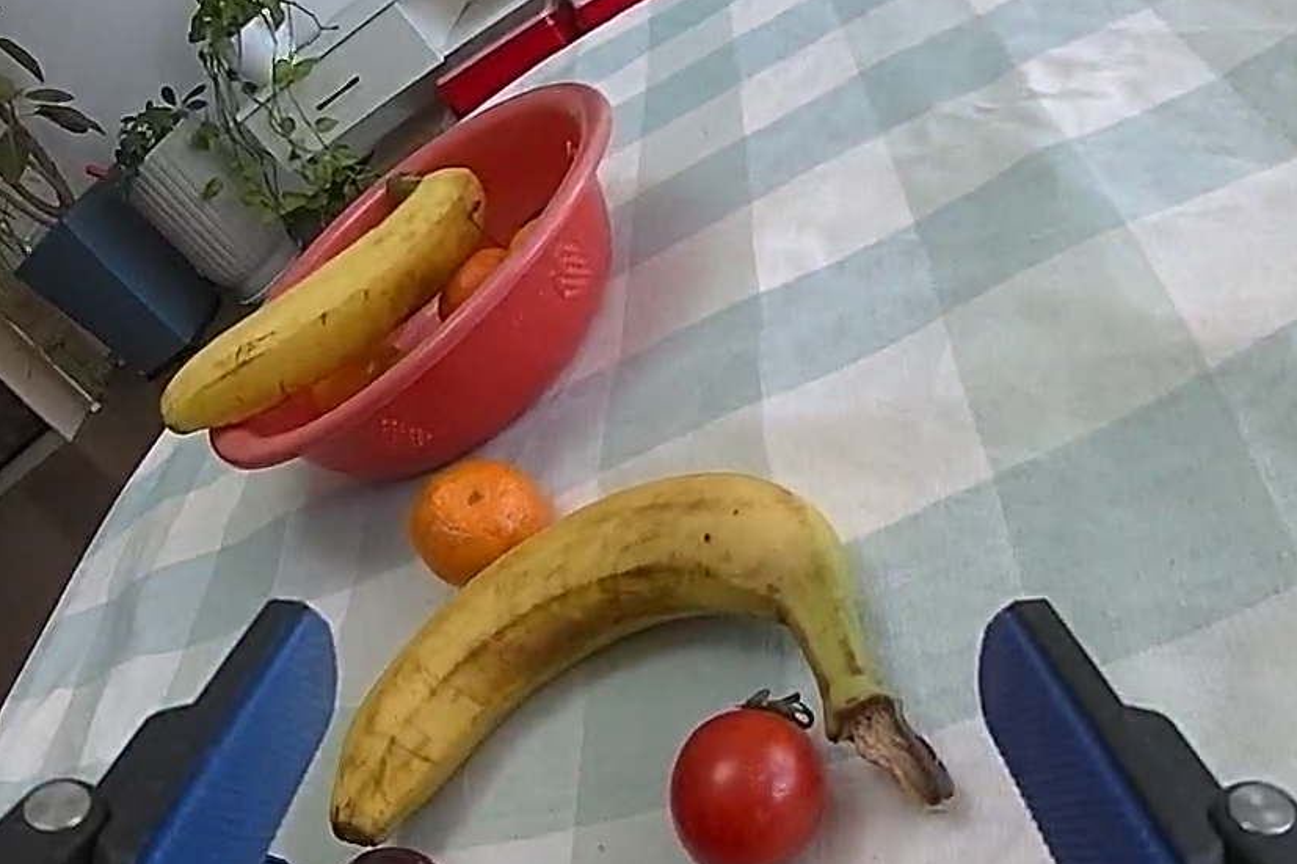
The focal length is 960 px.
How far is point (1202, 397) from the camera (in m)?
0.17
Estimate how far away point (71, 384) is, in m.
2.77
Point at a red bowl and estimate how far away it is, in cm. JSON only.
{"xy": [477, 366], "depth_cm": 28.7}
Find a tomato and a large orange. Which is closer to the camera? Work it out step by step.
Tomato: pixel (747, 776), depth ≈ 14.8 cm
Large orange: pixel (477, 508), depth ≈ 25.2 cm
Depths: 14.8 < 25.2
Answer: tomato
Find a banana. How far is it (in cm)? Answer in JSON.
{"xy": [337, 309], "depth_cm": 32.2}
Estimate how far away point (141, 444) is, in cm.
224.1
